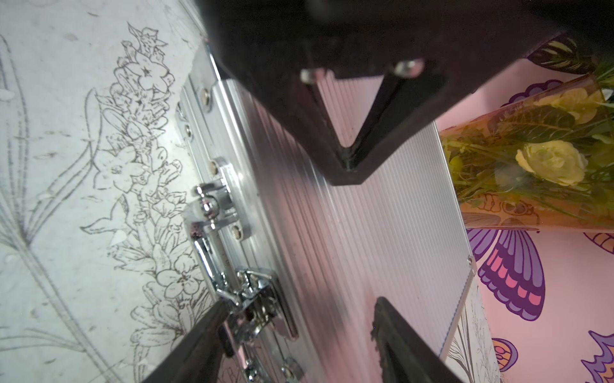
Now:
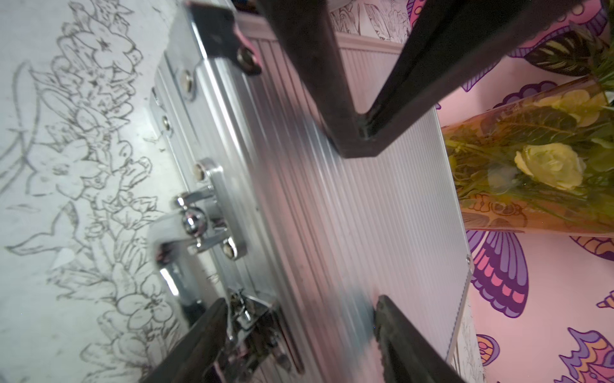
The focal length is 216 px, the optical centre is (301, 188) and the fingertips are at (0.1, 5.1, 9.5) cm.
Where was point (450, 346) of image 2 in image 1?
[446, 339]
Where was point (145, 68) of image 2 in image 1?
[176, 88]
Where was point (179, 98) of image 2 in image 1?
[199, 110]
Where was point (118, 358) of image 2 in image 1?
[157, 320]
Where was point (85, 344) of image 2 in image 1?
[133, 306]
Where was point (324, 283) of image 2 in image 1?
[314, 260]
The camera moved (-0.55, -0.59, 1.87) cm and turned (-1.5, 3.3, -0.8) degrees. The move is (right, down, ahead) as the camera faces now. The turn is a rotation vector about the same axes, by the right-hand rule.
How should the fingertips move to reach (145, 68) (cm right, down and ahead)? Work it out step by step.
Same point in image 1: (176, 88)
Lens distortion: small, but non-square pixels can throw off triangulation
Estimated depth ≈ 10.6 cm
Right of the camera ≈ -7.7 cm
Down from the camera ≈ -5.5 cm
From the fingertips = (right, down, depth) - fingertips = (-7.7, -5.5, 10.6) - (0.1, 5.1, 9.5) = (-7.8, -10.6, 1.1) cm
Between the fingers? no
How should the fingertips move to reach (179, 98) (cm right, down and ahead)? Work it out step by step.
Same point in image 1: (199, 110)
Lens distortion: small
With the camera's turn undone = (199, 110) rotated by (1.5, -3.3, 0.8) degrees = (183, 100)
Parallax in x = 183 - 179 = 4 px, too small to triangulate
Estimated depth ≈ 7.7 cm
Right of the camera ≈ -4.4 cm
Down from the camera ≈ -3.0 cm
From the fingertips = (right, down, depth) - fingertips = (-4.4, -3.0, 7.7) - (0.1, 5.1, 9.5) = (-4.5, -8.1, -1.8) cm
Between the fingers? no
